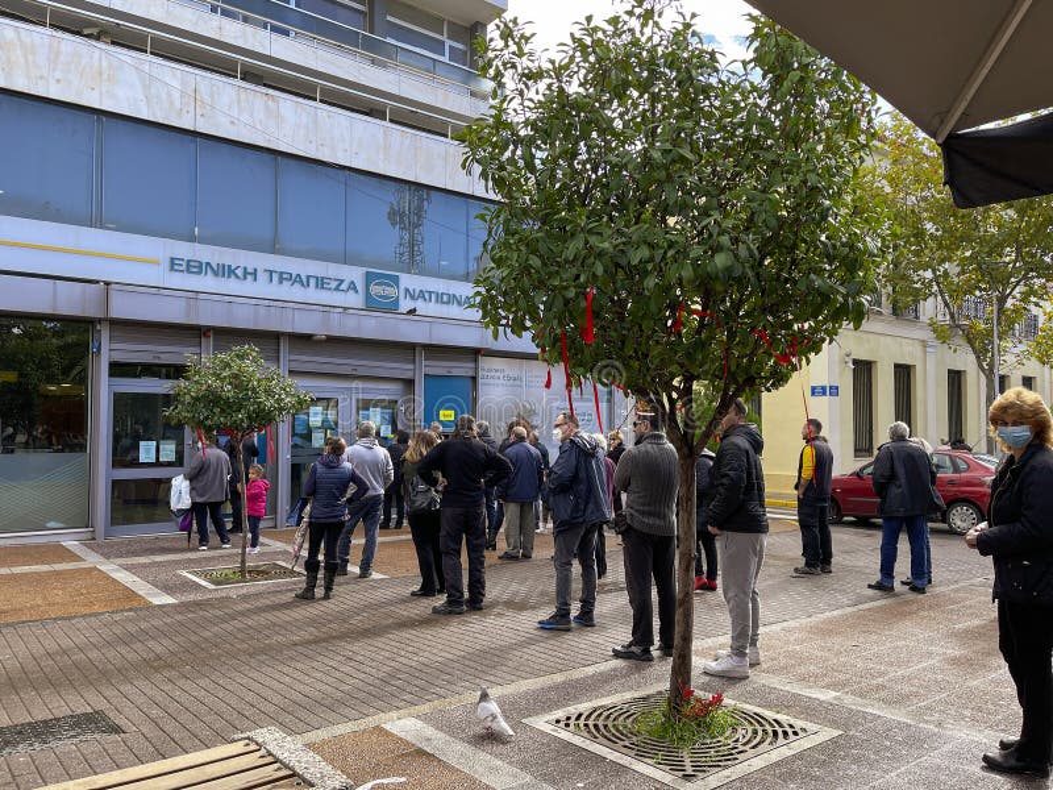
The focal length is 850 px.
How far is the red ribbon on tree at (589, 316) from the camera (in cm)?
473.4
